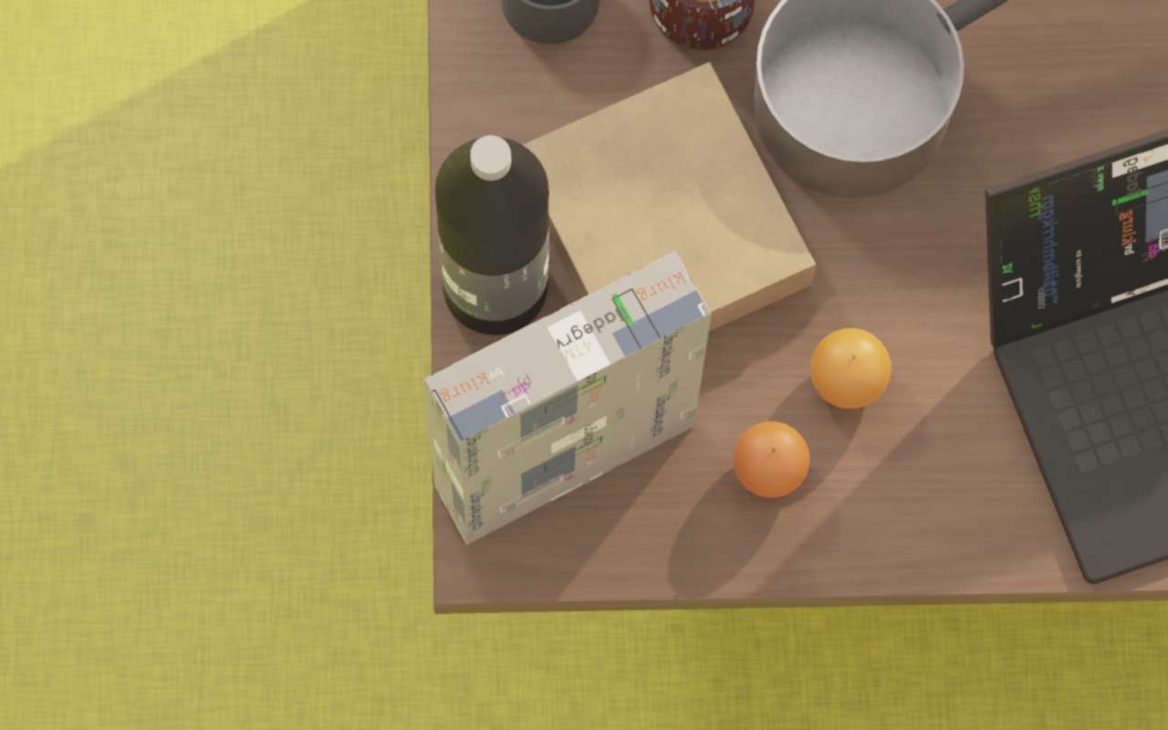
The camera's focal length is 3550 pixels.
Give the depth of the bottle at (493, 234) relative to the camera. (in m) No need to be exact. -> about 2.7 metres
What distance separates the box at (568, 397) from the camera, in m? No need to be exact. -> about 2.6 metres
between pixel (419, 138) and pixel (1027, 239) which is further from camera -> pixel (419, 138)
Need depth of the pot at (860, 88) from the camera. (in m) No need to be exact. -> about 3.0 metres
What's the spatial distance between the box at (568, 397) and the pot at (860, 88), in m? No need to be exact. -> about 0.5 metres
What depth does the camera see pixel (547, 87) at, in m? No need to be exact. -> about 3.0 metres
